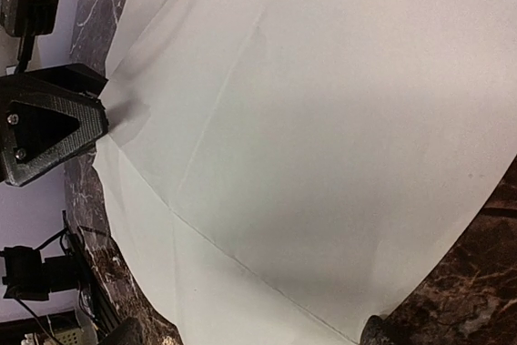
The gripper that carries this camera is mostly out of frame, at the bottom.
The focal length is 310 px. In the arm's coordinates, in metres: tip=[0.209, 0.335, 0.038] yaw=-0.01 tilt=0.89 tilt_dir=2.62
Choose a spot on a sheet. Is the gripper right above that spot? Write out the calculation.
Sheet: pixel (333, 187)
Going straight down, the gripper lands at: (310, 306)
Gap right in the image ~ 0.009 m
Gap up in the image ~ 0.047 m
Image right, in the arm's axes = (cos(yaw), sin(yaw)) = (cos(-0.01), sin(-0.01)) = (1.000, -0.010)
Image up, in the arm's axes = (-sin(yaw), cos(yaw)) = (0.010, 1.000)
Move = gap right * image right + gap up * image up = 0.009 * (1.000, -0.010) + 0.047 * (0.010, 1.000) = (0.009, 0.047) m
New position = tip + move = (0.209, 0.335) + (0.009, 0.047) = (0.218, 0.382) m
Distance to move = sqrt(0.009**2 + 0.047**2) = 0.048 m
Lined up (within 0.02 m)? 0.048 >= 0.02, so no
